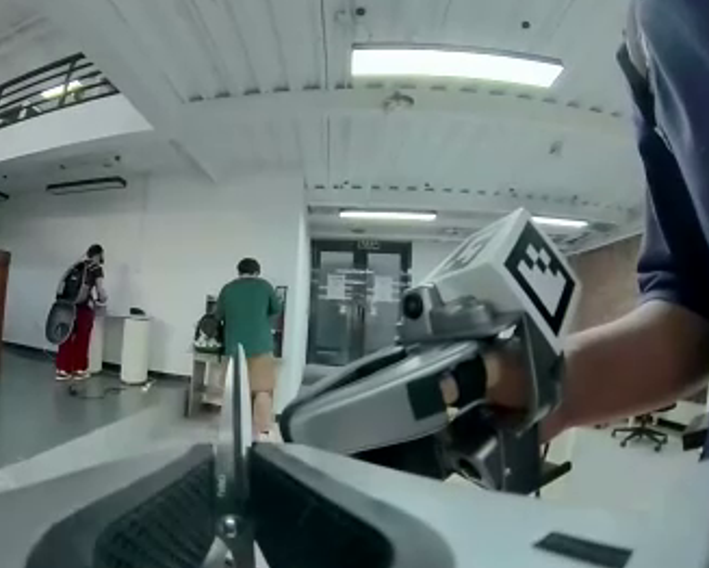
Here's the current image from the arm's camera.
Prompt: Let me know the depth of the point at (250, 187). Report lengths in m.
Response: 3.54 metres

Prompt: What is the depth value of the point at (443, 87) (m)?
Response: 2.45 metres

Prompt: Measure how far the point at (443, 87) and the point at (471, 213) are from each other. Report lengths in m.
Response: 2.64 metres

Prompt: In this picture, how far from the camera is the point at (471, 213) (m)?
Response: 4.86 metres

Prompt: I'm wondering how far the point at (83, 241) is from the point at (267, 274). Report lengths in m.
Response: 2.49 metres

Prompt: Depth reading at the point at (267, 274) (m)?
Response: 3.45 metres

Prompt: depth check: the point at (40, 183) vs the point at (7, 276), which is farther
Response: The point at (40, 183)

Prompt: What is the direct line distance between the point at (250, 187) and the point at (40, 183) (m)?
Response: 3.01 metres

